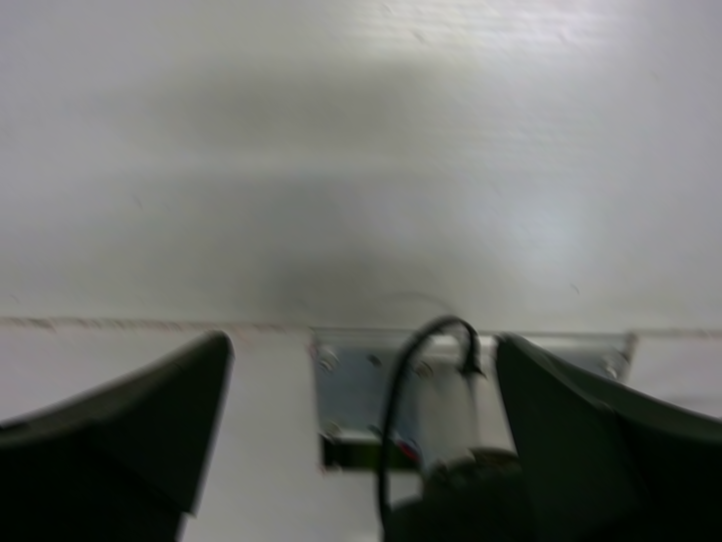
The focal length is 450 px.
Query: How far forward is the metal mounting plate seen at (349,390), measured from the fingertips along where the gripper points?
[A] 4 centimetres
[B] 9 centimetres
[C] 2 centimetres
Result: A
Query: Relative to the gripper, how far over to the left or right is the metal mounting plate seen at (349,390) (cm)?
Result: 1 centimetre to the left
